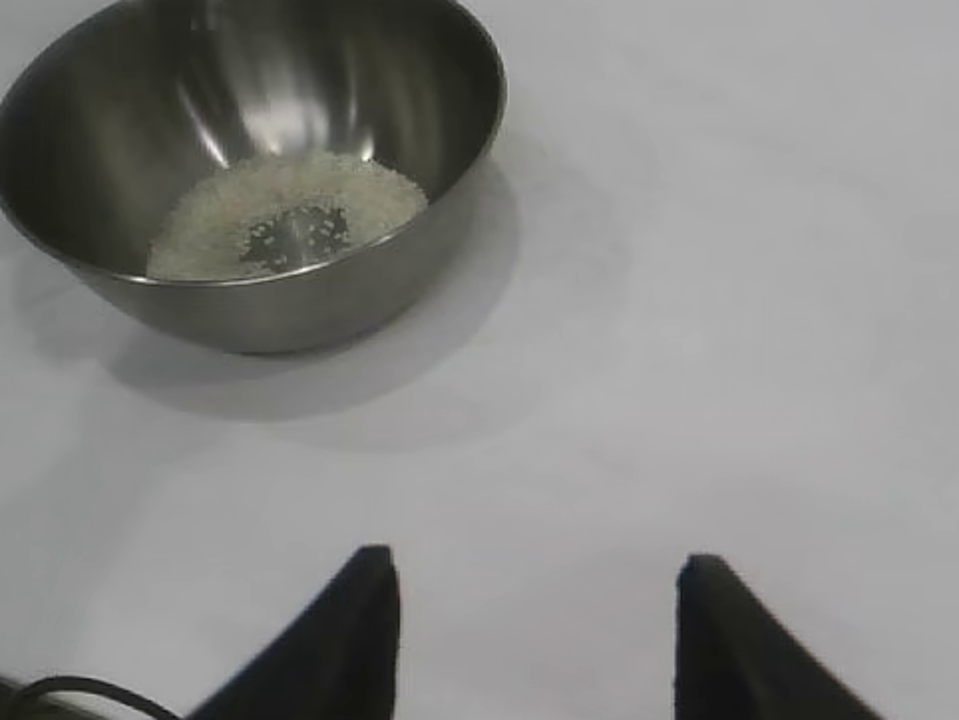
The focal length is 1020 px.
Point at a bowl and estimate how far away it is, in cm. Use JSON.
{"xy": [215, 70], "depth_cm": 37.5}
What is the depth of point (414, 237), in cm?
28.7
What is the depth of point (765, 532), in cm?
28.9
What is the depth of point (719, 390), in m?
0.320
